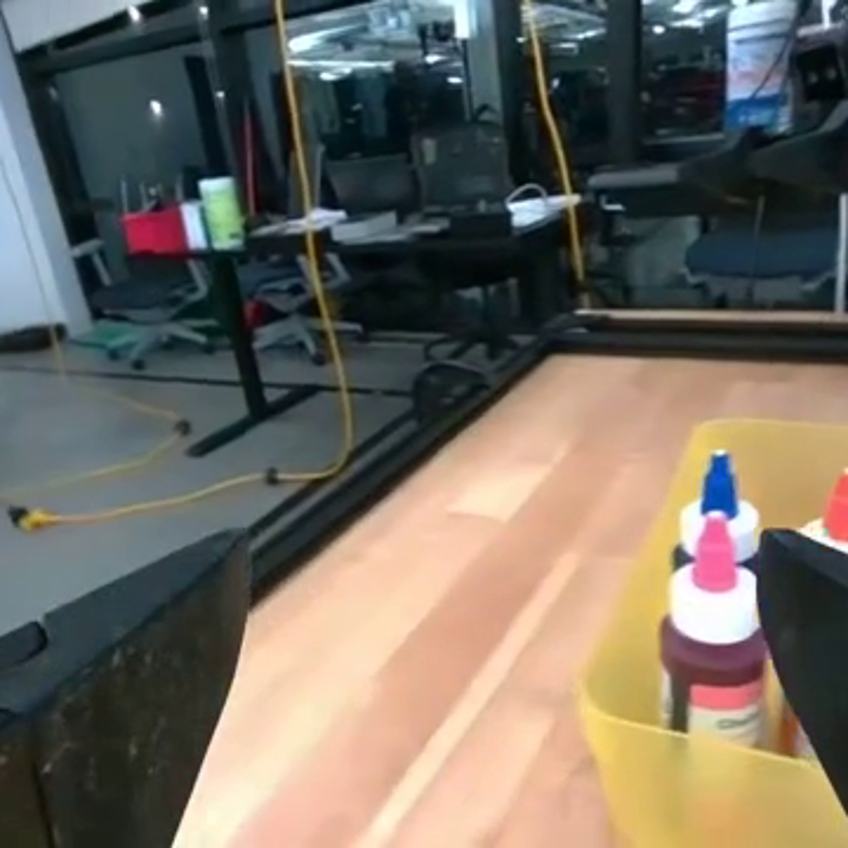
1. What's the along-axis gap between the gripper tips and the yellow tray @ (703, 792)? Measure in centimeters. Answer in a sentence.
That'd be 8.9 centimeters.
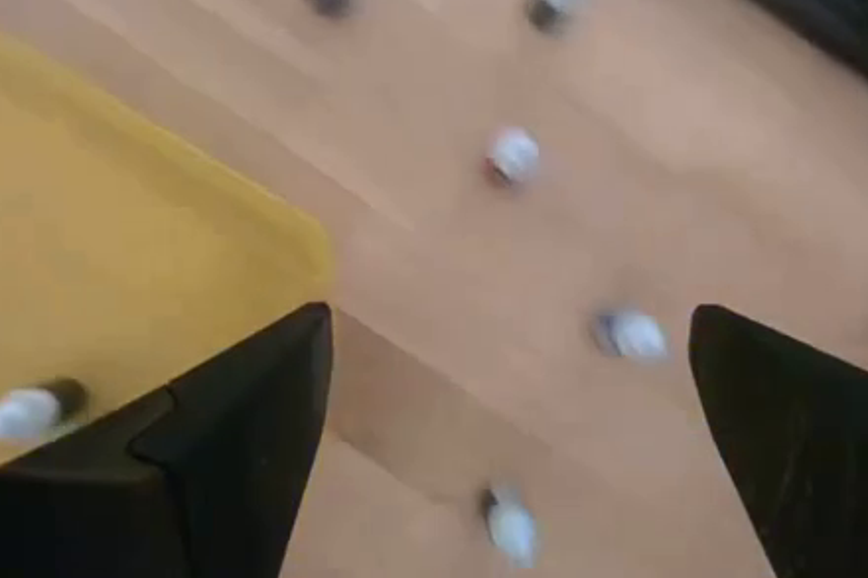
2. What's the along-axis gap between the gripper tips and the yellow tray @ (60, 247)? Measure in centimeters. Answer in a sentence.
That'd be 15.8 centimeters.
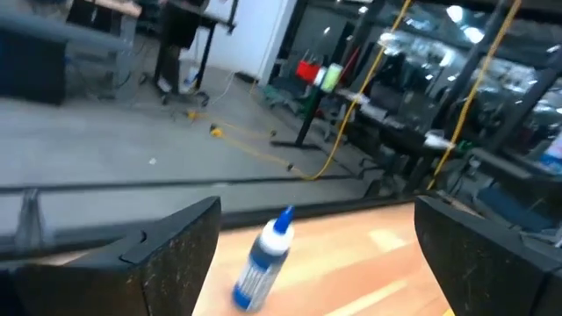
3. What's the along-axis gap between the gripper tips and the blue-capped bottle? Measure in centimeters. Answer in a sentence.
That'd be 11.5 centimeters.
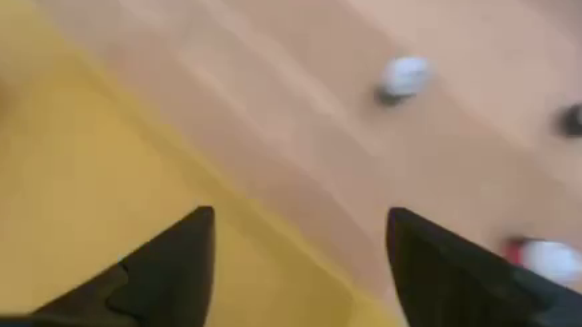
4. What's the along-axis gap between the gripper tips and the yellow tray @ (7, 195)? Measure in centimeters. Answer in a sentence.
That'd be 13.2 centimeters.
